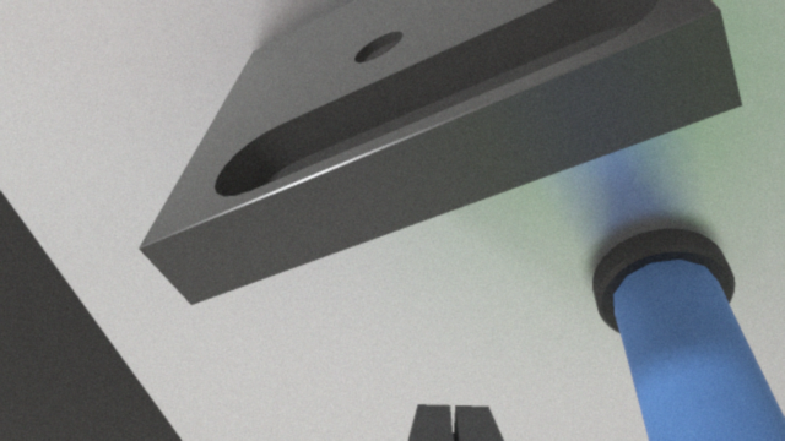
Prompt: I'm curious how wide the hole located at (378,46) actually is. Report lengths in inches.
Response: 0.9 inches

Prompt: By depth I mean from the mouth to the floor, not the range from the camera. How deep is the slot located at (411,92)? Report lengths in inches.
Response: 0.7 inches

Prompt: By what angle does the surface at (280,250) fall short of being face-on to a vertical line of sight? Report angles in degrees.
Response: 0 deg

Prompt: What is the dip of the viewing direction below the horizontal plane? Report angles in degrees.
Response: 52 deg

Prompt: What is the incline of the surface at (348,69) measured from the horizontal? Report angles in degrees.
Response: 90 deg

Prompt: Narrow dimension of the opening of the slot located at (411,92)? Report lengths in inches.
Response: 1.8 inches

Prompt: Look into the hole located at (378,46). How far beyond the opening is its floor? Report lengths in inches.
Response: 0.2 inches

